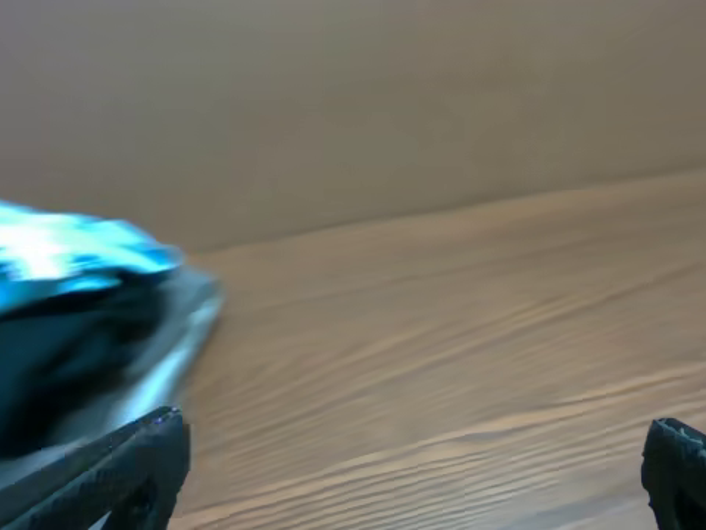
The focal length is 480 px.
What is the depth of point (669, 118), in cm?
75.2
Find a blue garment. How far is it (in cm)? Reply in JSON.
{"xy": [30, 255], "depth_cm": 27.0}
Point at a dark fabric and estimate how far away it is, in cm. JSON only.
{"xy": [30, 361], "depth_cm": 23.8}
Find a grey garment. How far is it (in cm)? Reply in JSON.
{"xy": [147, 389], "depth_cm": 32.7}
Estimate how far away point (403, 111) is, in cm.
60.1
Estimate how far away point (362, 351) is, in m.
0.401
